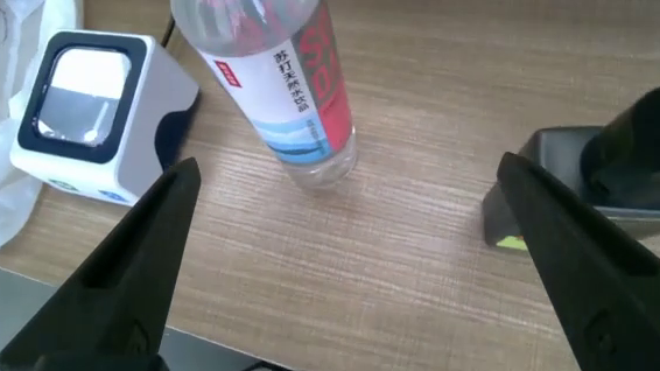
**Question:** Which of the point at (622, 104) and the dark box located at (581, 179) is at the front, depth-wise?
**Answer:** The dark box located at (581, 179), it seems.

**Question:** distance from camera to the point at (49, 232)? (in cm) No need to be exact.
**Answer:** Depth: 29 centimeters.

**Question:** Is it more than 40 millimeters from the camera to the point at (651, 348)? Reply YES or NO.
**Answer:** YES.

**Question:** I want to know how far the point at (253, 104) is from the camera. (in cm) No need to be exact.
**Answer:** 16 centimeters or so.

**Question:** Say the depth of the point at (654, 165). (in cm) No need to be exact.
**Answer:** Looks like 11 centimeters.

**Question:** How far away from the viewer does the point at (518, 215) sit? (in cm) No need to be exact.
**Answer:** I'd say 11 centimeters.

